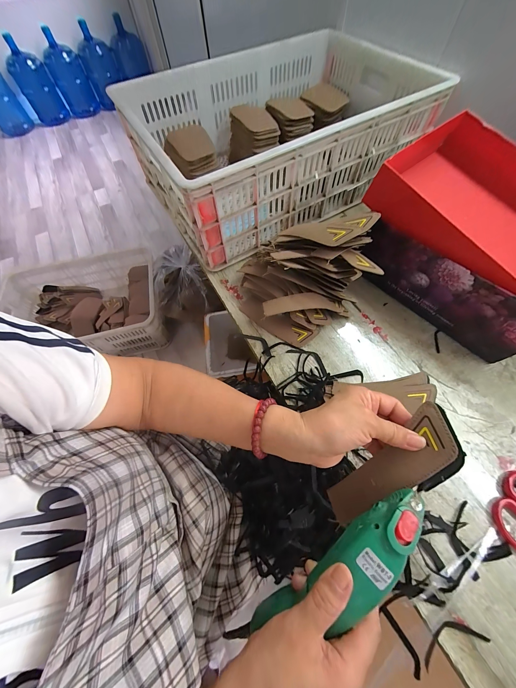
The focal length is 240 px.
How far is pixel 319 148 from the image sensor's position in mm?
428

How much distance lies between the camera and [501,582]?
28.1cm

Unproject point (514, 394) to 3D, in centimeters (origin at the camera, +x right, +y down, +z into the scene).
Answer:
(40.7, 8.1, 38.1)

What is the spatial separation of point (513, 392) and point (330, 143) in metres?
0.52

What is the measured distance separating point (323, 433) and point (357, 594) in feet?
0.41

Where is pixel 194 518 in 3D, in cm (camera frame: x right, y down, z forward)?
(-7.1, 19.4, 26.8)

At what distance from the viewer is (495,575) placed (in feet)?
0.93

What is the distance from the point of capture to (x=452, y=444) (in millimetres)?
213

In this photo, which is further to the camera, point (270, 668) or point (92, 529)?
point (270, 668)

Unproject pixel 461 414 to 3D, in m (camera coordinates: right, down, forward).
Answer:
(0.312, 0.108, 0.370)

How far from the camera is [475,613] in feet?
0.89

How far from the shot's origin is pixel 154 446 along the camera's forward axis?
314 mm

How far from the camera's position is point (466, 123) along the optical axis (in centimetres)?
43.9

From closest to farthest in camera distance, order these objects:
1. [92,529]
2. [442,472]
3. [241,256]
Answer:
[92,529], [442,472], [241,256]

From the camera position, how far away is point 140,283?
110.3 cm

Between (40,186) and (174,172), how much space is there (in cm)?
247.7

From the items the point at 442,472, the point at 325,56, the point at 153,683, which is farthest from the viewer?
the point at 325,56

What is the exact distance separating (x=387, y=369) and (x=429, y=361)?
0.07m

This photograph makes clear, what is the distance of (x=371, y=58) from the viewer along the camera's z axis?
60.1cm

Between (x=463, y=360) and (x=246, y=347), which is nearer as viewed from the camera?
(x=463, y=360)

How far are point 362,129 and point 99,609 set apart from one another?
69.8 centimetres

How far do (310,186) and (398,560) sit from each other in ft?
1.90

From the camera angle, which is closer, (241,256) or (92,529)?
(92,529)
